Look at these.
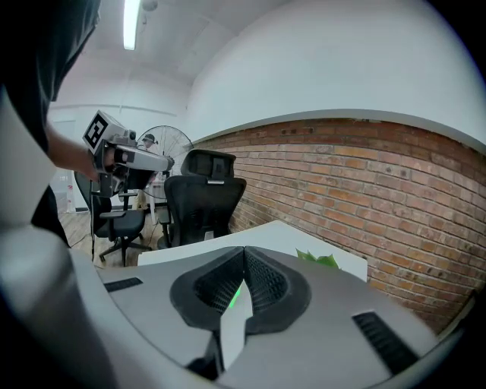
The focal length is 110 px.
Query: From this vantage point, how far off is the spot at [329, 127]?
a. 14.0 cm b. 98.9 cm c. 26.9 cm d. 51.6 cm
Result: d
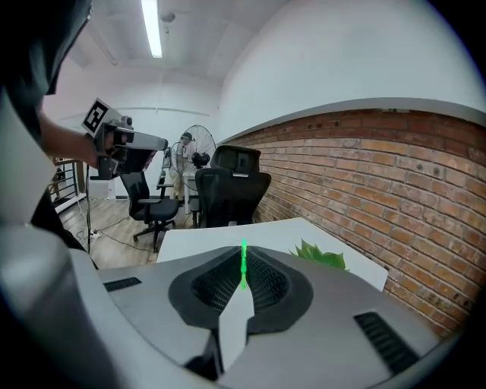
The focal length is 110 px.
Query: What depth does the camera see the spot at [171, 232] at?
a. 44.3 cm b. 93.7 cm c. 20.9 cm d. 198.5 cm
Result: a
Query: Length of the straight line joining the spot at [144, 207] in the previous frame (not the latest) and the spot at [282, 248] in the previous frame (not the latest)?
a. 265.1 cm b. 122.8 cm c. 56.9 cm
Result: a
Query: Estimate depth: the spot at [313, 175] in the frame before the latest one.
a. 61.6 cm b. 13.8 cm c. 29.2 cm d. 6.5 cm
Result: a
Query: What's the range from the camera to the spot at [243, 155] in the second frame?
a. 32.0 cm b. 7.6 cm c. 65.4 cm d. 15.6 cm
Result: c
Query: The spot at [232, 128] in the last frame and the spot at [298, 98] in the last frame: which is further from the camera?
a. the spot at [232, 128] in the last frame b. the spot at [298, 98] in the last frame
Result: a
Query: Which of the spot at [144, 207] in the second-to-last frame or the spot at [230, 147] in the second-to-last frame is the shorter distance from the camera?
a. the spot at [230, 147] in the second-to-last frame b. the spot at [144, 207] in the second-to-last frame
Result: a
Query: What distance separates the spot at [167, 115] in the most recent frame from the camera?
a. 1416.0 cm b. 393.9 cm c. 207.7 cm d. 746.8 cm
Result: c
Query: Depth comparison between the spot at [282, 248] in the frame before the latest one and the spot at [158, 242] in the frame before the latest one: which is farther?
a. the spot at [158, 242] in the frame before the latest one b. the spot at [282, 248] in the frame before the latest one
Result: a
